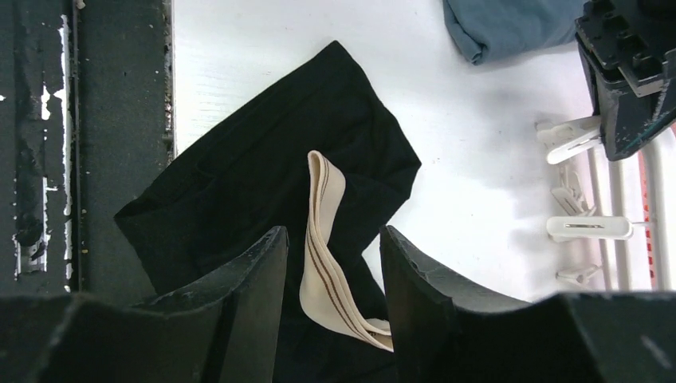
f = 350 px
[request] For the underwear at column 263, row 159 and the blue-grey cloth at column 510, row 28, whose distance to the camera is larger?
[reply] The blue-grey cloth.
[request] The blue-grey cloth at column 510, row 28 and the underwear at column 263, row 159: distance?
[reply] About 22.9 centimeters.
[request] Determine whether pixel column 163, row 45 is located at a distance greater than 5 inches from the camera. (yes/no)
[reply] Yes.
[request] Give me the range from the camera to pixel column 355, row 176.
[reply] About 23.2 centimeters.
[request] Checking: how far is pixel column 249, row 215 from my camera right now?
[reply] About 19.8 centimeters.
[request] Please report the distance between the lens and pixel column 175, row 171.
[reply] About 18.4 centimeters.
